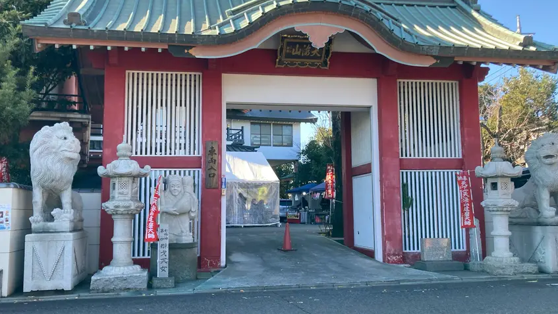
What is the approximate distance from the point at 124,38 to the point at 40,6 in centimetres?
528

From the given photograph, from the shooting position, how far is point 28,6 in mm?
12779

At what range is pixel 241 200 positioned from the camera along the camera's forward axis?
23341 millimetres

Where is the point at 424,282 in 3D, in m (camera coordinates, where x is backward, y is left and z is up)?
(-9.42, -2.99, -2.58)

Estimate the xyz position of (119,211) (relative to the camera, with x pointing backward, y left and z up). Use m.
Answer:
(-8.61, 2.99, -1.02)

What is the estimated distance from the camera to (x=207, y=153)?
10.8m

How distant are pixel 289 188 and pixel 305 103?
28.1m

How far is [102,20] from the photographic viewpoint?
10.2 meters

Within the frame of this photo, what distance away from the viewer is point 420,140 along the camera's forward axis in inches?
473

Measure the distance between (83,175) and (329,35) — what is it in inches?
344

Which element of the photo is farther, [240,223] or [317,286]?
[240,223]

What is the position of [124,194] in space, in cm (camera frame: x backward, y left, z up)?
(-880, 296, -73)

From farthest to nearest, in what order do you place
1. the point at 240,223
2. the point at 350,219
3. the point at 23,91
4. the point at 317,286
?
the point at 240,223 → the point at 350,219 → the point at 23,91 → the point at 317,286

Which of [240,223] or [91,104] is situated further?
[240,223]

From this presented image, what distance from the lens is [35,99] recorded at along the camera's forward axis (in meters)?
12.7

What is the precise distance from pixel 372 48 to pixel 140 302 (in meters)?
7.49

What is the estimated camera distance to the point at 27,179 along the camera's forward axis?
40.6 ft

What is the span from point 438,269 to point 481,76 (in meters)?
5.37

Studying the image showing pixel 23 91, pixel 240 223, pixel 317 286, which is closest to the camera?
pixel 317 286

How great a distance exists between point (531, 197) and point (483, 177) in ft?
4.73

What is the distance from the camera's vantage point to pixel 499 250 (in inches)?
397

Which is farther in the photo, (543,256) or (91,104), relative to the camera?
(91,104)

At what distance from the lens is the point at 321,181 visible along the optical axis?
34.2 meters
